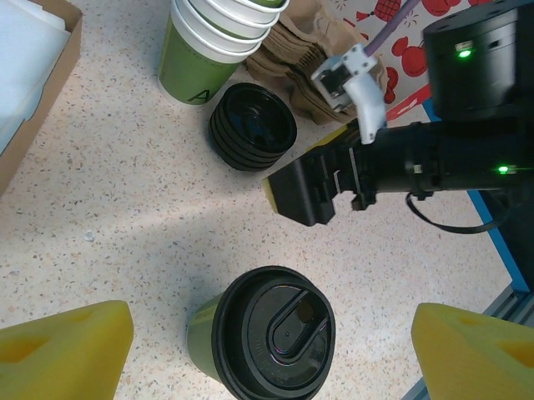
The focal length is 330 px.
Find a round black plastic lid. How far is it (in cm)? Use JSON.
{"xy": [262, 120], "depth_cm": 37.1}
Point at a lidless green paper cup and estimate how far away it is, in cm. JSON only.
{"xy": [195, 68], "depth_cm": 30.1}
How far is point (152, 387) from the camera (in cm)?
25.7
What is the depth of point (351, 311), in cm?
38.5
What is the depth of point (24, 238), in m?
0.250
